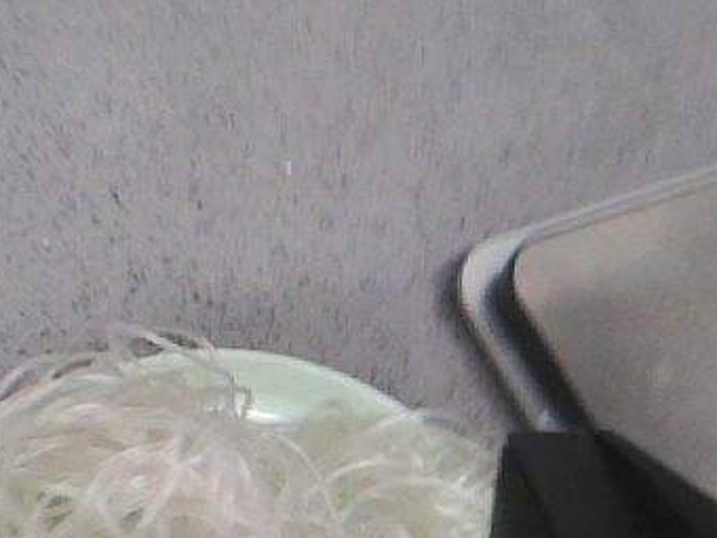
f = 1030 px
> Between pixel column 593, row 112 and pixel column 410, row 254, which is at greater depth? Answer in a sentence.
Out of pixel column 593, row 112 and pixel column 410, row 254, the one further from the camera is pixel column 593, row 112.
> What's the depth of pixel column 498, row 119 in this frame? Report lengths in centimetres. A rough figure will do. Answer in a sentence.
Pixel column 498, row 119 appears at a camera distance of 41 cm.
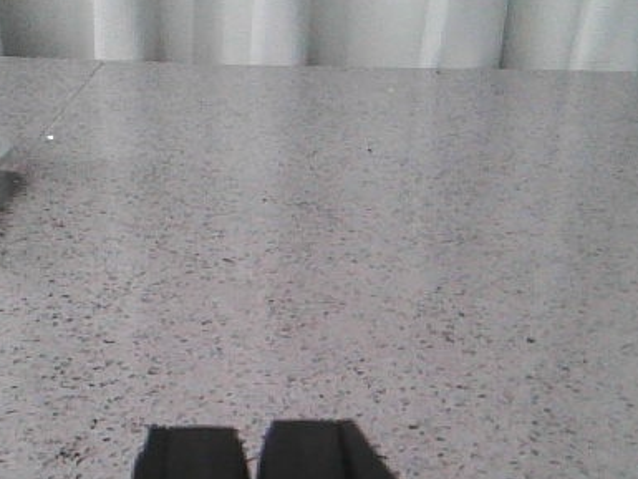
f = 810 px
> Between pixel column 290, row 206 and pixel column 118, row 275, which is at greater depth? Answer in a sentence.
Out of pixel column 290, row 206 and pixel column 118, row 275, the one further from the camera is pixel column 290, row 206.
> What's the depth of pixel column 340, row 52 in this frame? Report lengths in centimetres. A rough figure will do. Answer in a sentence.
Pixel column 340, row 52 appears at a camera distance of 72 cm.
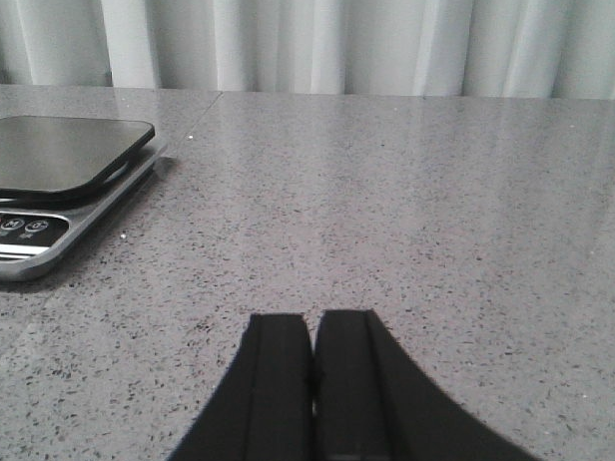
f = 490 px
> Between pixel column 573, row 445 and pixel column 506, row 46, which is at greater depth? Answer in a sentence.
Out of pixel column 573, row 445 and pixel column 506, row 46, the one further from the camera is pixel column 506, row 46.
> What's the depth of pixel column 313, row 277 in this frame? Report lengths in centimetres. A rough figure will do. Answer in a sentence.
Pixel column 313, row 277 appears at a camera distance of 29 cm.
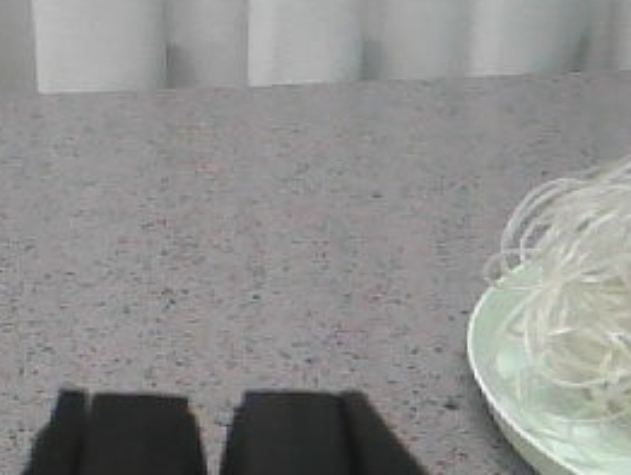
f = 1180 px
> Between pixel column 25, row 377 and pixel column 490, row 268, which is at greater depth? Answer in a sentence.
Out of pixel column 25, row 377 and pixel column 490, row 268, the one further from the camera is pixel column 490, row 268.
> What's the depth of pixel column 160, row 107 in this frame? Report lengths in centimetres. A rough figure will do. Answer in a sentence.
Pixel column 160, row 107 appears at a camera distance of 69 cm.
